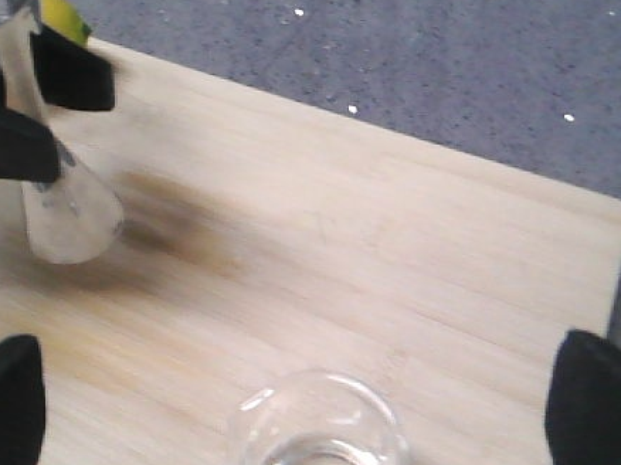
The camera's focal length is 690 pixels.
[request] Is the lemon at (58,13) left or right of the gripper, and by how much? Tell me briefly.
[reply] It comes to 12.5 centimeters to the left.
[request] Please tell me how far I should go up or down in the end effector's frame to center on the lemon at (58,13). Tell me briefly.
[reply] Approximately 3.2 centimeters up.
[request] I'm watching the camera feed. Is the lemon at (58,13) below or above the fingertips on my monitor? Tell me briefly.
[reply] In the image, the lemon at (58,13) is above the fingertips.
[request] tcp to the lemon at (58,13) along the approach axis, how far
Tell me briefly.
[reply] Around 27.0 centimeters forward.
